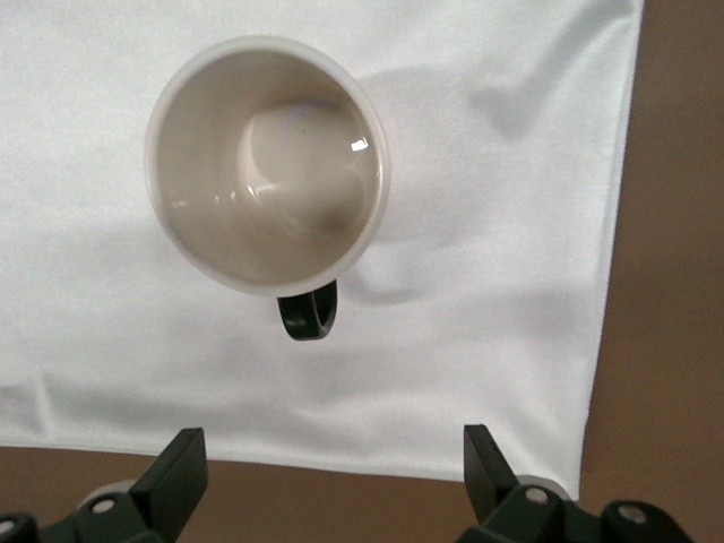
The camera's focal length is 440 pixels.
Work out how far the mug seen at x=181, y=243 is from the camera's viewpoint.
About 18.9 centimeters from the camera.
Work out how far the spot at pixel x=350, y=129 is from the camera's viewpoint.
About 23.7 centimeters from the camera.
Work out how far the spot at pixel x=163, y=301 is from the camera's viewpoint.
About 27.3 centimeters from the camera.
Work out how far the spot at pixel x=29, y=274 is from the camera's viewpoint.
About 28.0 centimeters from the camera.
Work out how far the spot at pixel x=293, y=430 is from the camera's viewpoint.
About 28.0 centimeters from the camera.
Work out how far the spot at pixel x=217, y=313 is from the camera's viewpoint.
About 27.0 centimeters from the camera.
